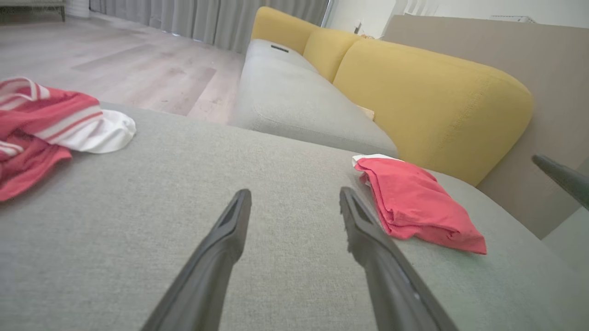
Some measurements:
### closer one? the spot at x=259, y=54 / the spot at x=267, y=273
the spot at x=267, y=273

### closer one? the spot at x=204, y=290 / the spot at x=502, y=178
the spot at x=204, y=290

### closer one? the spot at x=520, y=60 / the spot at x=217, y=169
the spot at x=217, y=169

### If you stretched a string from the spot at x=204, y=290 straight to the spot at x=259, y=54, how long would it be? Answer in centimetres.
around 167.7 centimeters

